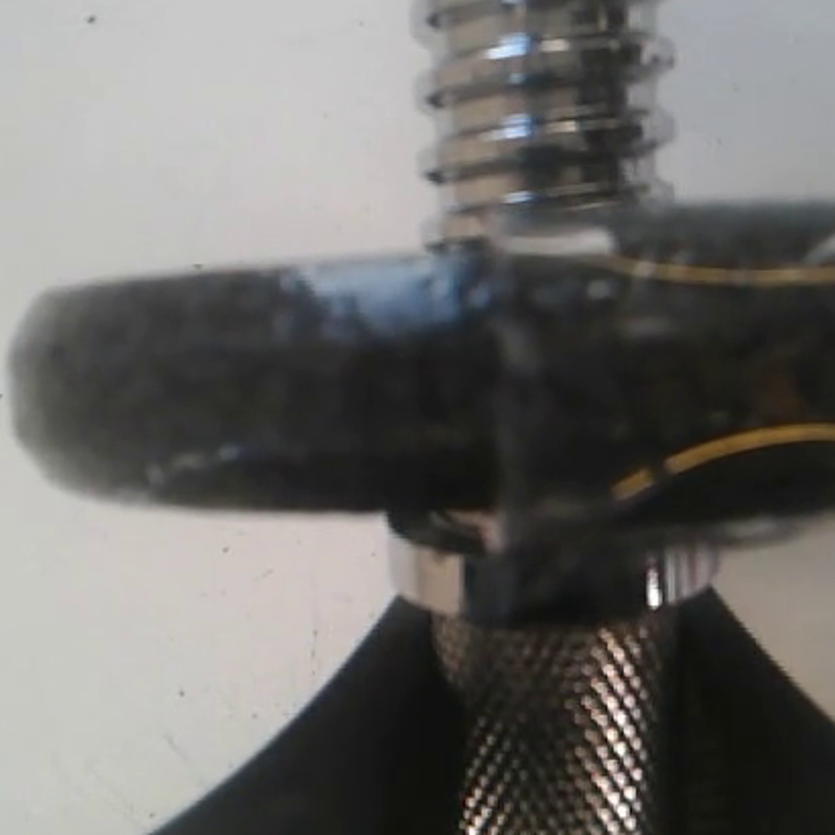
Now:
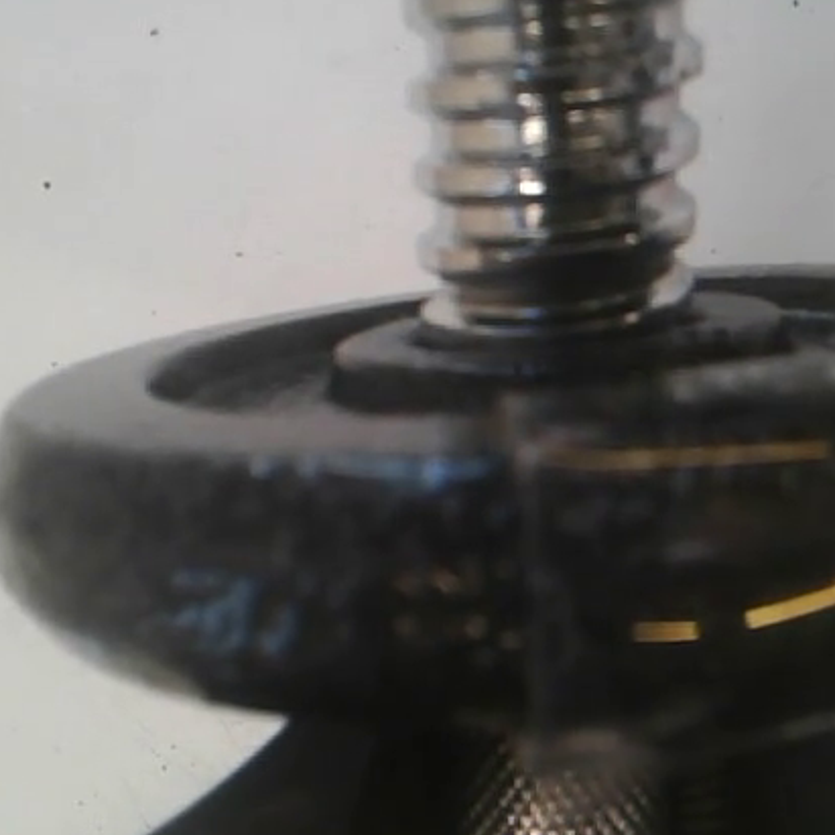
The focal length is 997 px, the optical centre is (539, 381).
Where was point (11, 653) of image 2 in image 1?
out of view
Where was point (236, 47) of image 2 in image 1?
[182, 29]
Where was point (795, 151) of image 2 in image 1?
[824, 115]
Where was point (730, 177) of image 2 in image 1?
[750, 150]
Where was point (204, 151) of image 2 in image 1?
[152, 148]
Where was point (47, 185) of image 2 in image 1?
out of view
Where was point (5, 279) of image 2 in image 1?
out of view
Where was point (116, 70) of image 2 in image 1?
[51, 61]
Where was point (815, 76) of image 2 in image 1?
out of view
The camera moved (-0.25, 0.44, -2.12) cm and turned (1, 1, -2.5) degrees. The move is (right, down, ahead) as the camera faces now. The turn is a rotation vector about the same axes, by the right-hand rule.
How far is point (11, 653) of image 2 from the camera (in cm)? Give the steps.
Match in image 1: out of view, so can't triangulate
Estimated depth ≈ 20.8 cm
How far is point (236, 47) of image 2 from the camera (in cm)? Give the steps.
Match in image 1: (182, 29)
Lens distortion: small
With the camera's turn undone = (182, 29) rotated by (-1, -1, 2.5) degrees = (180, 31)
Shift in x = 180 - 236 = -56 px
Pixels from centre = 180 - 539 = -359 px
Depth = (focal length * move right - pixels from centre * move ahead) / shift = (997 * (-0.25) - (-359) * (-2.12)) / (-56) = (-249.25 - 761.08) / (-56) = -1010.33 / (-56) = 18.0 cm
